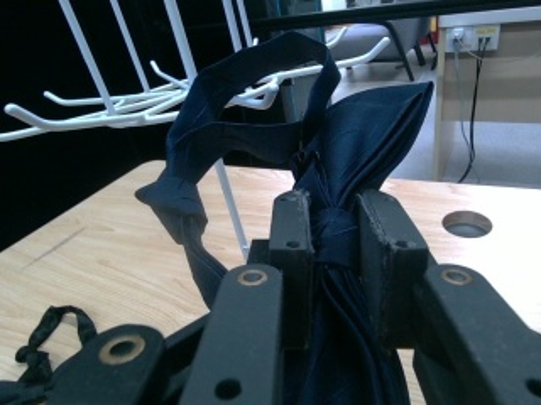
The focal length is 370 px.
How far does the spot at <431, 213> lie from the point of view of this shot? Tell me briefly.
Approximately 0.401 metres.

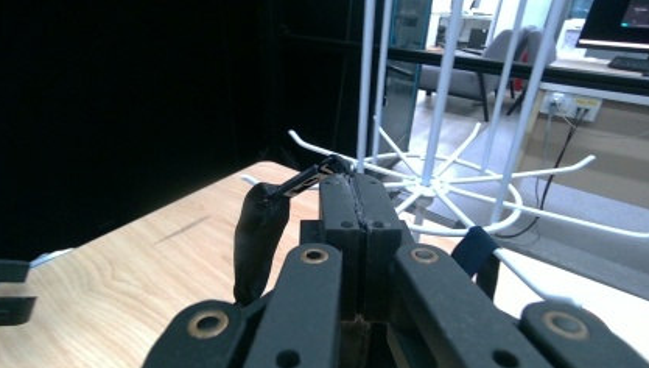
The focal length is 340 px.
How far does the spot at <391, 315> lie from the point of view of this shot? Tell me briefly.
Approximately 0.080 metres.

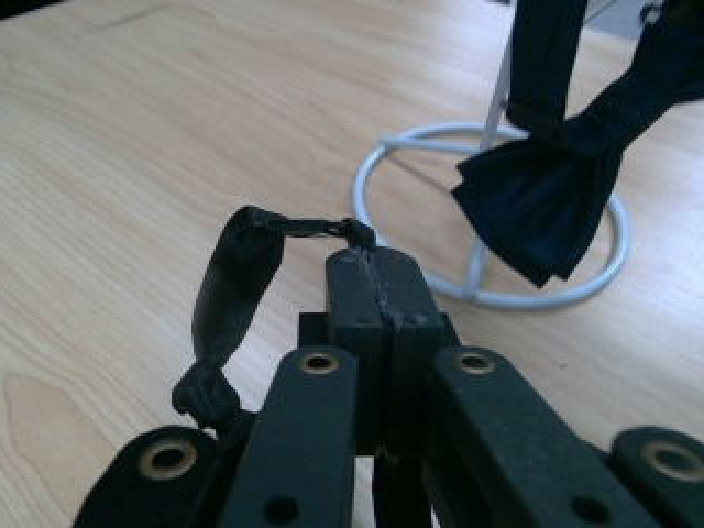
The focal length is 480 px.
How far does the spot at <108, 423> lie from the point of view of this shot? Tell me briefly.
Approximately 0.165 metres.

